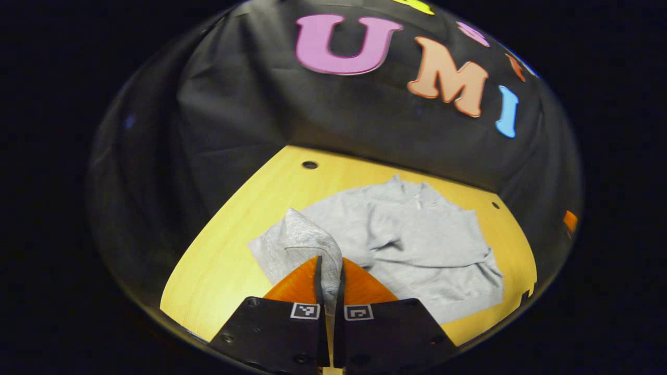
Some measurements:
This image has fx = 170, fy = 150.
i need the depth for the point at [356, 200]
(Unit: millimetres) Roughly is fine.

Roughly 387 millimetres.

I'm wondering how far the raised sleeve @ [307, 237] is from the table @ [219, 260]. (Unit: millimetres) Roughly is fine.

It comes to 183 millimetres.

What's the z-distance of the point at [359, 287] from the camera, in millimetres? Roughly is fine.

I'd estimate 91 millimetres.

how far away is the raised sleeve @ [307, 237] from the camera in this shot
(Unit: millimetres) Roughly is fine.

Depth: 169 millimetres.

